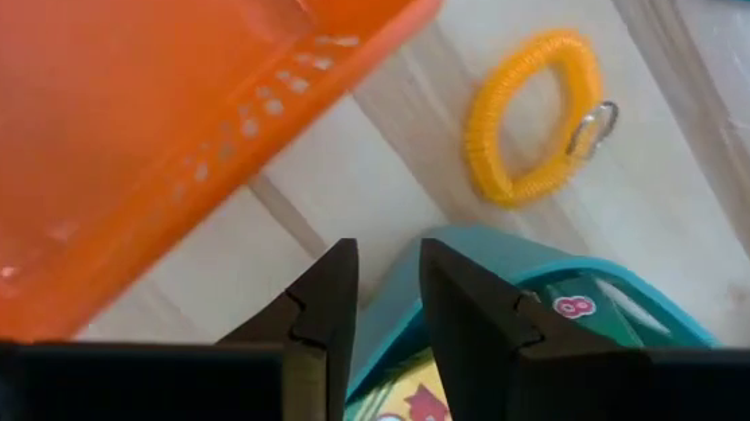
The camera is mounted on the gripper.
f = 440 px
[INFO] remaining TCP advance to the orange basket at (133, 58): 3.3 cm
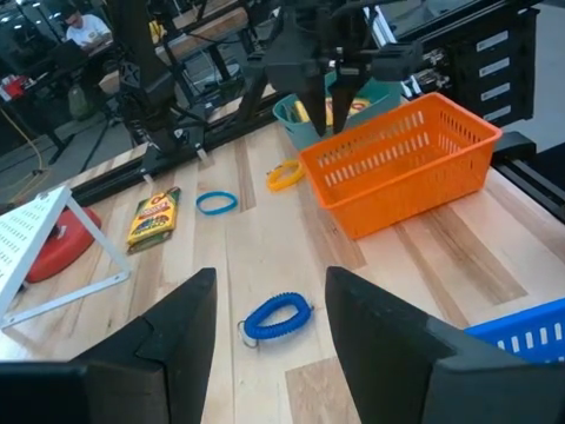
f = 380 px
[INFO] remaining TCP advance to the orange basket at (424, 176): 20.9 cm
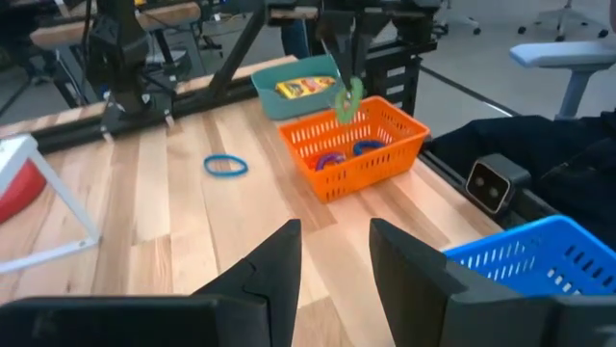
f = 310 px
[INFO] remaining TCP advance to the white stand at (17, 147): 15.8 cm
